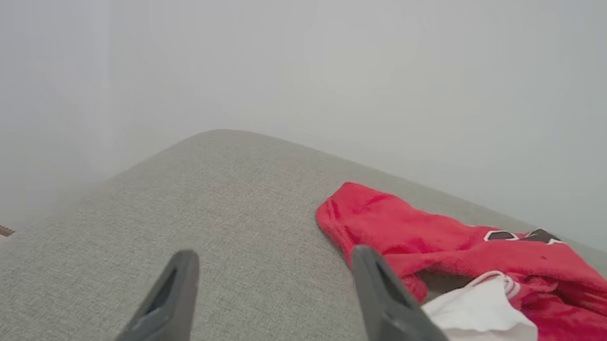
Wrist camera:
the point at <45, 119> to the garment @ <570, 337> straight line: 80.5cm
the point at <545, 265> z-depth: 28.7cm
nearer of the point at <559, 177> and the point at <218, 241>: The point at <218, 241>
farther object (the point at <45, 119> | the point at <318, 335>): The point at <45, 119>
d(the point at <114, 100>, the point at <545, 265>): 81.1cm
